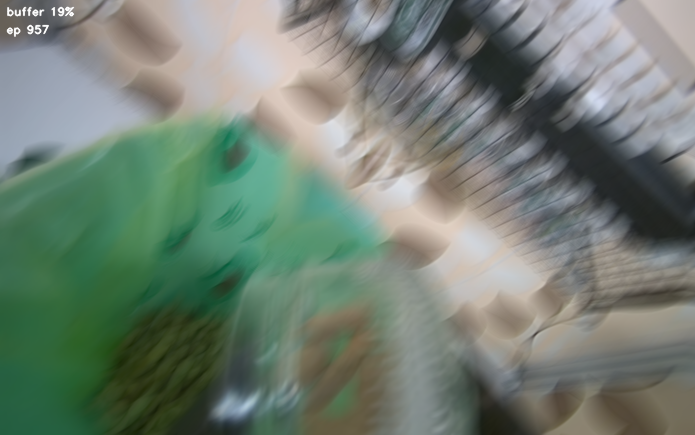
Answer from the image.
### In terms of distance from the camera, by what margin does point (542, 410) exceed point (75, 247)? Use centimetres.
Roughly 35.1 cm farther from the camera.

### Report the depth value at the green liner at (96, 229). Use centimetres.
16.7 cm, roughly.

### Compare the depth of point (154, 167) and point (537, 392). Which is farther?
point (537, 392)

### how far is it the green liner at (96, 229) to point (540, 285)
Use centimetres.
The distance is about 63.5 cm.

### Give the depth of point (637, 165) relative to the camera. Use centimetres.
I'd estimate 15.9 cm.

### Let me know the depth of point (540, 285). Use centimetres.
Approximately 48.8 cm.

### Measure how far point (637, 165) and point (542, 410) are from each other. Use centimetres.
The distance is about 56.7 cm.

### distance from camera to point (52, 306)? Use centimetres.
Close to 15.6 cm.

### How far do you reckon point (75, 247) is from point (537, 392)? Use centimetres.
Close to 75.7 cm.

